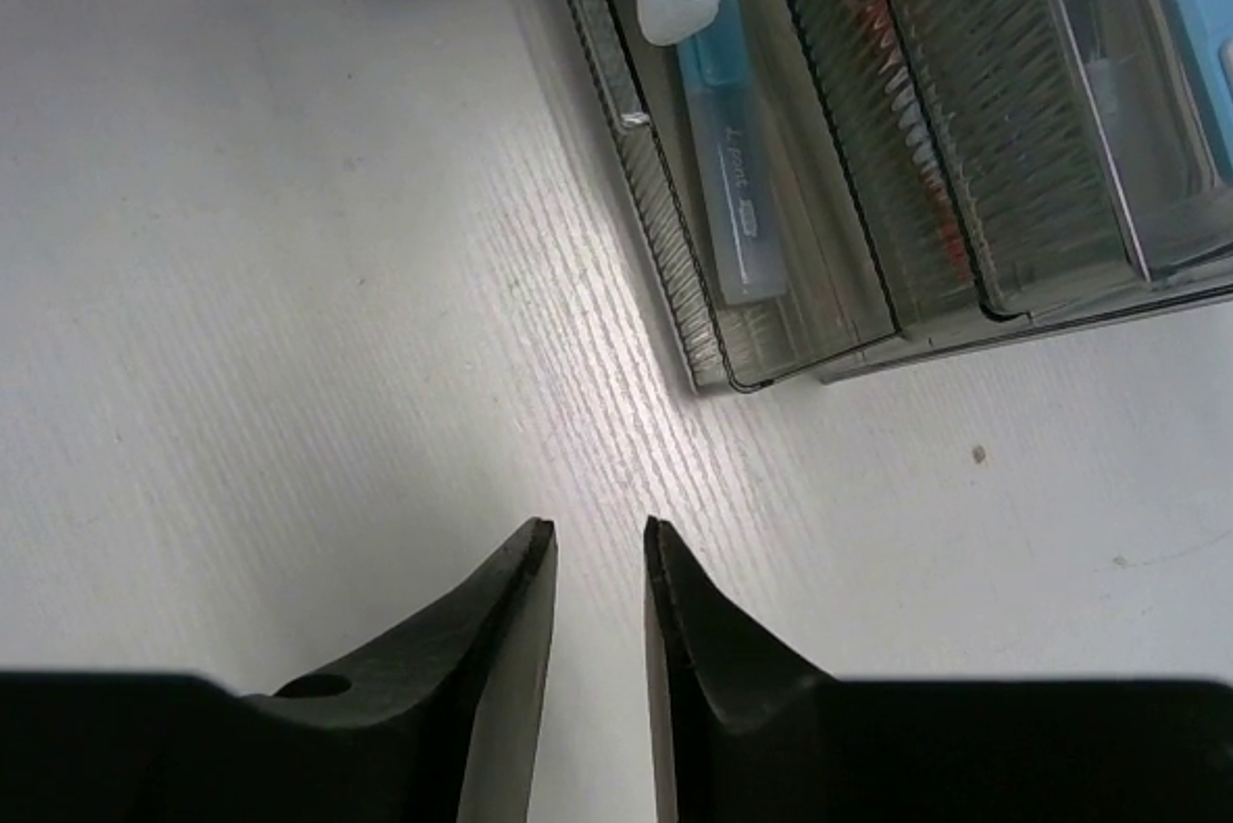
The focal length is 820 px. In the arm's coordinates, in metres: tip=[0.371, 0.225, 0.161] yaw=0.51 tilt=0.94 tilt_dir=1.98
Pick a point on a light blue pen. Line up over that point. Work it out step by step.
Light blue pen: at (727, 157)
Going straight down, the gripper lands at: (559, 514)
Gap right in the image ≈ 0.055 m
Gap up in the image ≈ 0.124 m
Image right, in the arm's axes = (cos(yaw), sin(yaw)) = (cos(0.51), sin(0.51)) = (0.873, 0.488)
Image up, in the arm's axes = (-sin(yaw), cos(yaw)) = (-0.488, 0.873)
Move = gap right × image right + gap up × image up = 0.055 × (0.873, 0.488) + 0.124 × (-0.488, 0.873) = (-0.012, 0.135) m
New position = tip + move = (0.371, 0.225) + (-0.012, 0.135) = (0.359, 0.360) m
Length of the move = √((-0.012)² + 0.135²) = 0.136 m
Lined up before moving (within 0.02 m)? 0.136 ≥ 0.02, so no
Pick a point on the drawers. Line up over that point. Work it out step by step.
Drawers: at (800, 273)
Going straight down, the gripper lands at: (559, 514)
Gap right in the image ≈ 0.088 m
Gap up in the image ≈ 0.089 m
Image right, in the arm's axes = (cos(yaw), sin(yaw)) = (cos(0.51), sin(0.51)) = (0.873, 0.488)
Image up, in the arm's axes = (-sin(yaw), cos(yaw)) = (-0.488, 0.873)
Move = gap right × image right + gap up × image up = 0.088 × (0.873, 0.488) + 0.089 × (-0.488, 0.873) = (0.033, 0.121) m
New position = tip + move = (0.371, 0.225) + (0.033, 0.121) = (0.404, 0.346) m
Length of the move = √(0.033² + 0.121²) = 0.125 m
Lined up before moving (within 0.02 m)? 0.125 ≥ 0.02, so no
